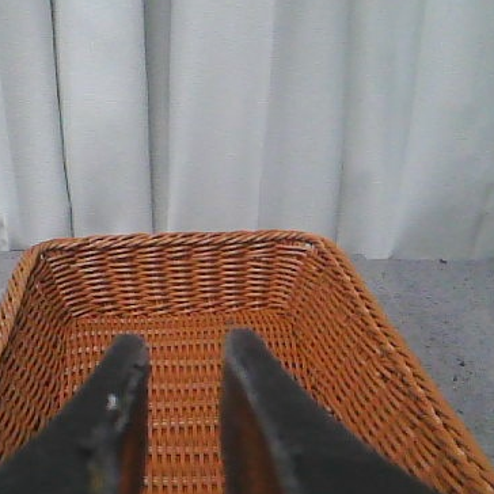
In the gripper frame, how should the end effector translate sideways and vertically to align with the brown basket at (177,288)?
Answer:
Right: 1 millimeter; down: 164 millimeters.
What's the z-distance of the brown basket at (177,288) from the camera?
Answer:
530 millimeters.
